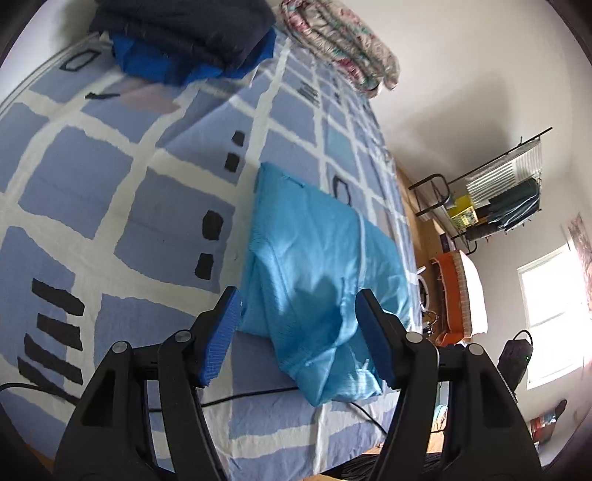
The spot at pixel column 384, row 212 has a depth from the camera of 22.9 inches.
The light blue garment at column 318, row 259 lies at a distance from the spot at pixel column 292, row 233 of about 1.9 inches.
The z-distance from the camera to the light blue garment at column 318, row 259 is 11.2 inches.
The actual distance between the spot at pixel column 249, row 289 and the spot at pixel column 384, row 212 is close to 18.3 inches.
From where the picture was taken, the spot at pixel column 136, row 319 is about 6.5 inches away.
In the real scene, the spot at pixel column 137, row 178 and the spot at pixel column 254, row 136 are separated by 8.3 inches, point to point.
